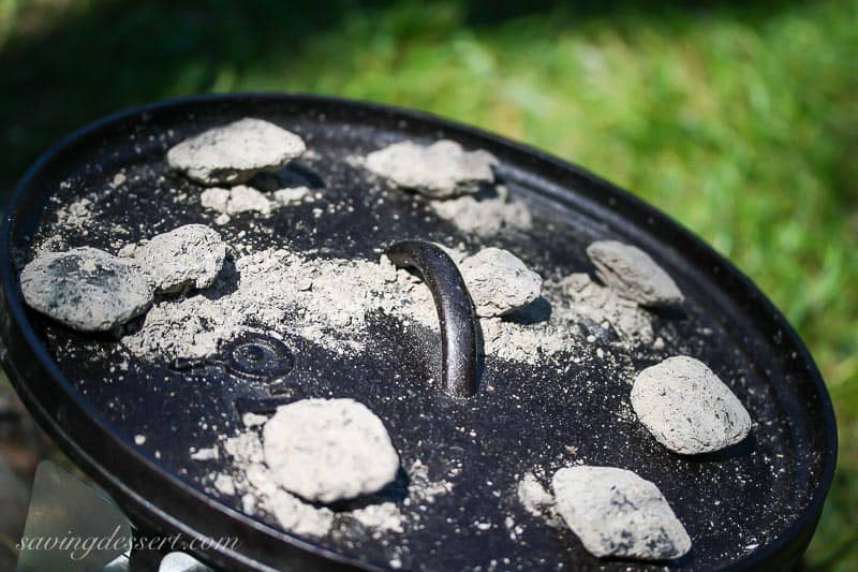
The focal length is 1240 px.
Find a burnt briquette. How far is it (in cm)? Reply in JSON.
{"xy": [235, 151], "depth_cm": 44.4}
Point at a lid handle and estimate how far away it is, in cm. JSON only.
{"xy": [446, 311], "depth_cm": 39.6}
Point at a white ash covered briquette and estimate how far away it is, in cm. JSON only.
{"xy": [619, 514], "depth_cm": 36.2}
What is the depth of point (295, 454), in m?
0.350
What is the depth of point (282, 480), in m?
0.348
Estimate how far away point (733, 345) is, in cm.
46.8
